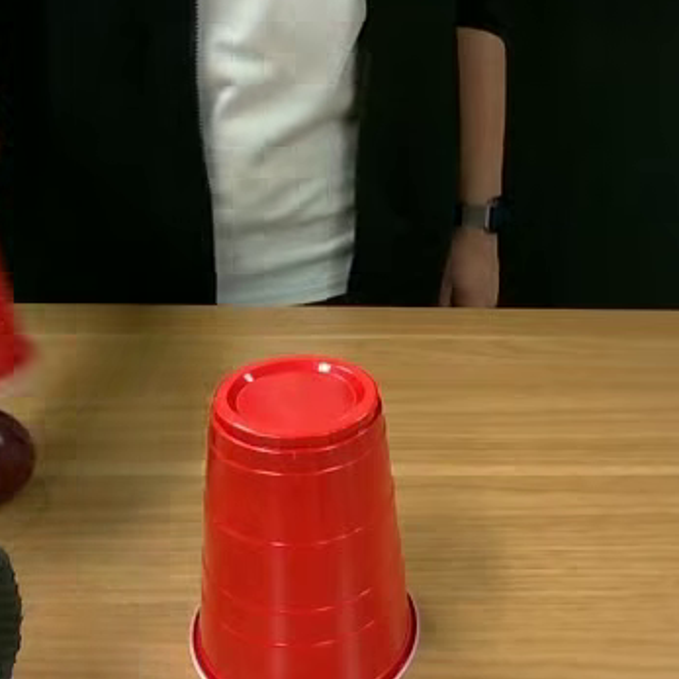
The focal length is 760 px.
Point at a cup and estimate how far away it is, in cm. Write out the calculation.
Pixel: (304, 631)
Opposite edges: (204, 539), (400, 539)
Size in pixels = 400 - 204 = 196 px
Actual size ≈ 7.5 cm
Distance = focal length · actual size / size in pixels = 760 · 7.5 / 196 = 29.1 cm
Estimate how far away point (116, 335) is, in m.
0.591
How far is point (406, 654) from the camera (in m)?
0.311
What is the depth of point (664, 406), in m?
0.500
